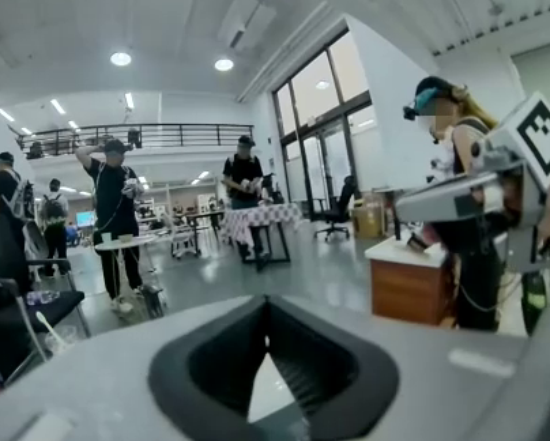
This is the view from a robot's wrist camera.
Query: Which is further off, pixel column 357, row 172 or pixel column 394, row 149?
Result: pixel column 357, row 172
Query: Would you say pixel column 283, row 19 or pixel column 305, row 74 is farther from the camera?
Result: pixel column 305, row 74
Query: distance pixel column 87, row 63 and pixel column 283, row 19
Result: 18.8 ft
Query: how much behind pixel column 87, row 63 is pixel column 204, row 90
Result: 8.0 ft
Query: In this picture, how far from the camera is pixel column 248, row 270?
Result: 8.9 ft
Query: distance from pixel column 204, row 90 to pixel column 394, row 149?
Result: 20.2 ft
